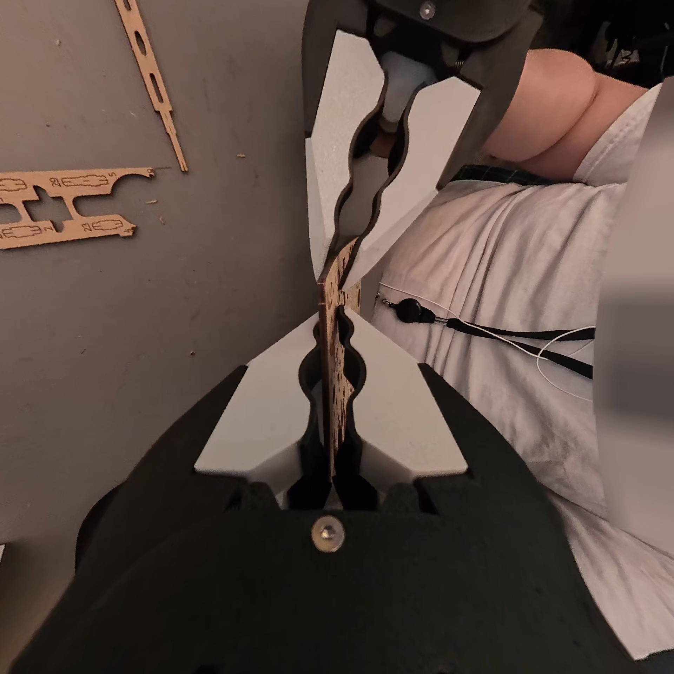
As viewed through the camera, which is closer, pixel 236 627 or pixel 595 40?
pixel 236 627

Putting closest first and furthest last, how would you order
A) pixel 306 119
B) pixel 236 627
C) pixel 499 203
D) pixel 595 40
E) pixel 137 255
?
pixel 236 627
pixel 306 119
pixel 137 255
pixel 499 203
pixel 595 40

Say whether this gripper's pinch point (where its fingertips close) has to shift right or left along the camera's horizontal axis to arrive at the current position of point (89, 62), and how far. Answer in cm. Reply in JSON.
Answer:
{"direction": "left", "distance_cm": 10.7}

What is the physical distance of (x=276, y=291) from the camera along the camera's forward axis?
214 mm

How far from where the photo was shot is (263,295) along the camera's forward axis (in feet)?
0.683

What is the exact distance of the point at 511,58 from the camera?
11.6 centimetres

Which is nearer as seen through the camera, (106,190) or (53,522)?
(106,190)

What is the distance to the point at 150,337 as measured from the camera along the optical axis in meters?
0.173

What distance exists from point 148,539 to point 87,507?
19.7 centimetres

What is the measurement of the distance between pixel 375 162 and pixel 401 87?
0.089 meters

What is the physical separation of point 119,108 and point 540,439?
432 millimetres

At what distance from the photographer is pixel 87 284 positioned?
0.147 m

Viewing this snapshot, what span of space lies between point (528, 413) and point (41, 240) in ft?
1.361

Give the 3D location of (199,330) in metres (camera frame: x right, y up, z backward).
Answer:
(-0.092, 0.004, -0.189)

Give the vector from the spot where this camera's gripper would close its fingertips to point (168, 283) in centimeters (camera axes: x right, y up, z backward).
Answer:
(-10.0, 1.8, -1.6)

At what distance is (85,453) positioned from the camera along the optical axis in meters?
0.173

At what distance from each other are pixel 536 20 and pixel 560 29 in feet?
6.839

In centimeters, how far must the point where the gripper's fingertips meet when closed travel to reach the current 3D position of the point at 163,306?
10.7

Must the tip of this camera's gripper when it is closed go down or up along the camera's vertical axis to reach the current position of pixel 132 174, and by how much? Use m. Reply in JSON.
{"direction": "up", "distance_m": 0.067}

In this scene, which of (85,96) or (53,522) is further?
(53,522)

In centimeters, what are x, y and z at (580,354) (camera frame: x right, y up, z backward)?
(24.6, -1.7, -28.6)

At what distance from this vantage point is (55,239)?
0.133 meters

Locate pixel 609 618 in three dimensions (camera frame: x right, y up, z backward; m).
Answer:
(0.221, -0.228, -0.229)

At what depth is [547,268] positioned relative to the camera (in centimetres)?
30.0

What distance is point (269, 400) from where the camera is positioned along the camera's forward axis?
0.082m

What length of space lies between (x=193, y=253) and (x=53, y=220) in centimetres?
6.0

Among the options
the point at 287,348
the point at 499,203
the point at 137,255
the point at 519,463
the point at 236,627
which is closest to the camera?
the point at 236,627
